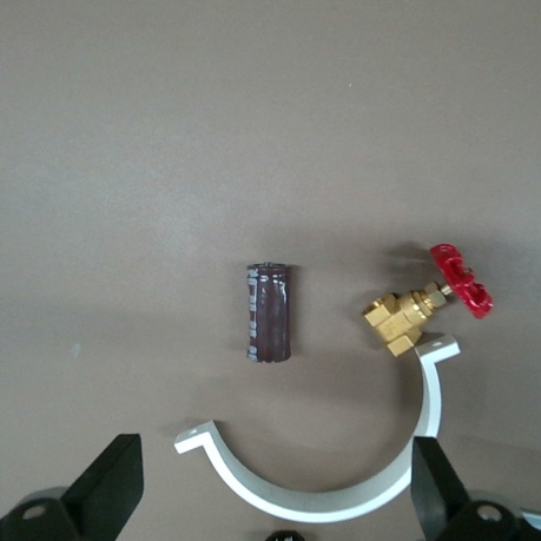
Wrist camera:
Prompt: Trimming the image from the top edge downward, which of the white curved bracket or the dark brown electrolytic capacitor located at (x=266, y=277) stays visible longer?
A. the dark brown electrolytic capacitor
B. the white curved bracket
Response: B

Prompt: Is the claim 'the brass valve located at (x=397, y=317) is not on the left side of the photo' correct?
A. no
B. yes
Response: B

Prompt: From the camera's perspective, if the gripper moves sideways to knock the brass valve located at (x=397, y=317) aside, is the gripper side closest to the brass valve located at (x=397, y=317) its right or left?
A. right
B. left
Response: A

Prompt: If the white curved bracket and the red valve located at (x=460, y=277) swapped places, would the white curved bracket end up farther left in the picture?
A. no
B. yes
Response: A

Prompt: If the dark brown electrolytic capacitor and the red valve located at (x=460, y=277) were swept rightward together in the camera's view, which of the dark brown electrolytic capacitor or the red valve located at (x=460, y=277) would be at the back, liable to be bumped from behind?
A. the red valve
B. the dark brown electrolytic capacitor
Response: B

